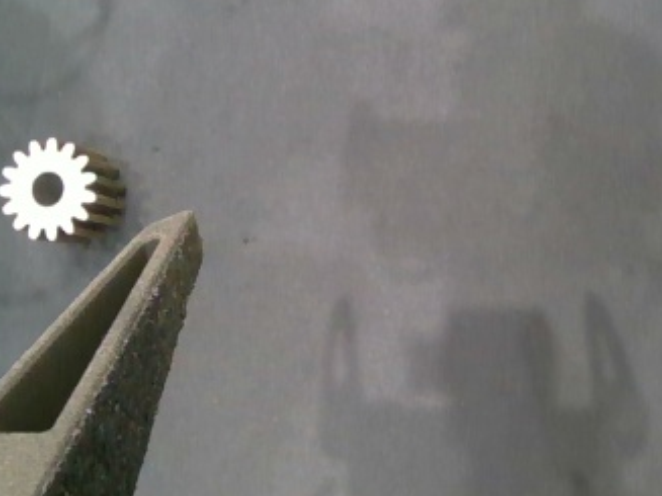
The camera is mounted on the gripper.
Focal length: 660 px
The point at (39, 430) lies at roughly 8.9 centimeters from the camera.
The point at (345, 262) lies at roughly 27.8 centimeters from the camera.
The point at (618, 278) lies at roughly 25.5 centimeters from the camera.
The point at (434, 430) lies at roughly 26.5 centimeters from the camera.
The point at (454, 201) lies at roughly 27.1 centimeters from the camera.
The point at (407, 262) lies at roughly 27.3 centimeters from the camera.
